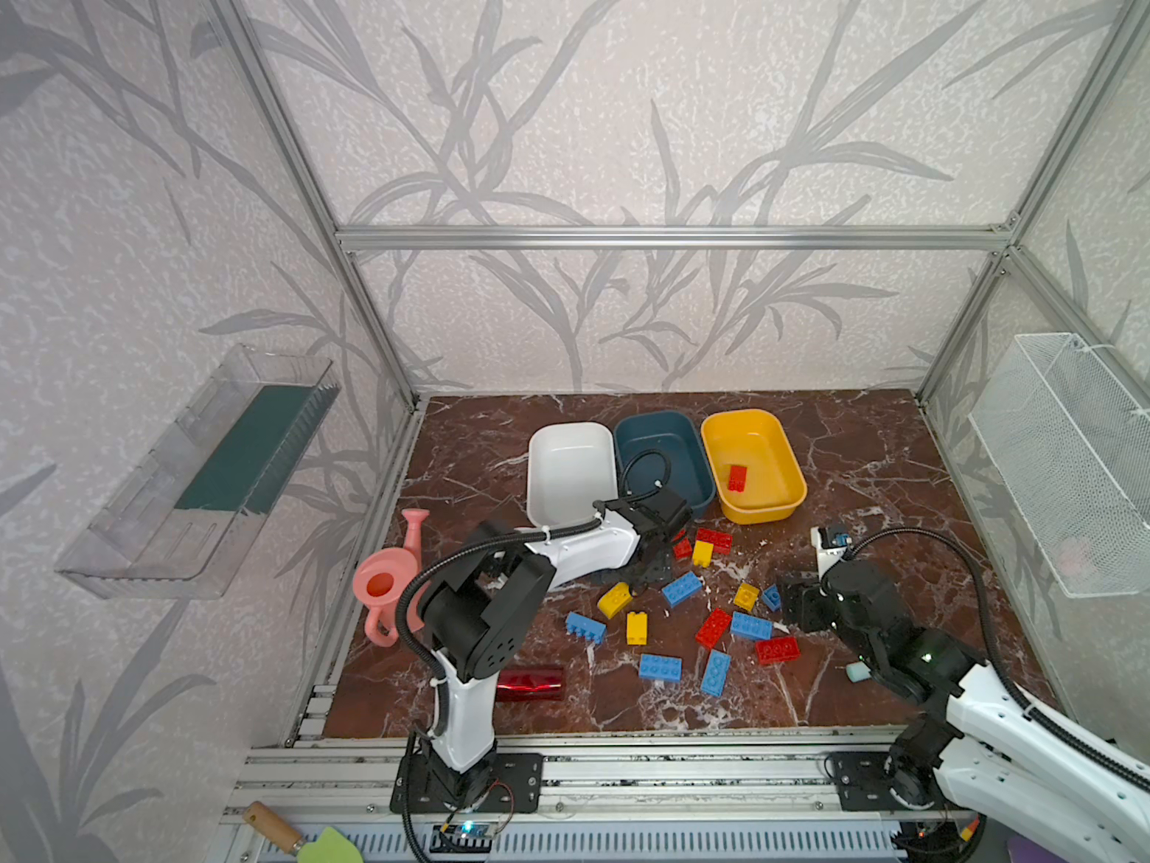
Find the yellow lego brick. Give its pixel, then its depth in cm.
(636, 625), 87.0 cm
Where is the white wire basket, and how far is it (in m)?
(1106, 516), 0.777 m
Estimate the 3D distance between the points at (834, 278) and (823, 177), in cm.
20.5
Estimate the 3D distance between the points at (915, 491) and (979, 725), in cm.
60.7
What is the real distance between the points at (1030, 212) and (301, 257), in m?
1.220
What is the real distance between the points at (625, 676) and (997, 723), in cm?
50.2
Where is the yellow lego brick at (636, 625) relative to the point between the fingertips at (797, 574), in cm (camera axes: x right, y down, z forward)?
-24.6, 9.2, 4.2
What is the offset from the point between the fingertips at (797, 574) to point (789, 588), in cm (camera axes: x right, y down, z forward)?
-3.6, -0.2, -9.4
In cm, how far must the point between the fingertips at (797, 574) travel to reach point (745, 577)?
14.0
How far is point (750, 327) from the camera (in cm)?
114.7
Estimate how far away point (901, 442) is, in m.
1.154
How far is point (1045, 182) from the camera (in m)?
0.875
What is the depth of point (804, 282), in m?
1.066
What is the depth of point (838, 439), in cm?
116.0
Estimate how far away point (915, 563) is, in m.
0.968
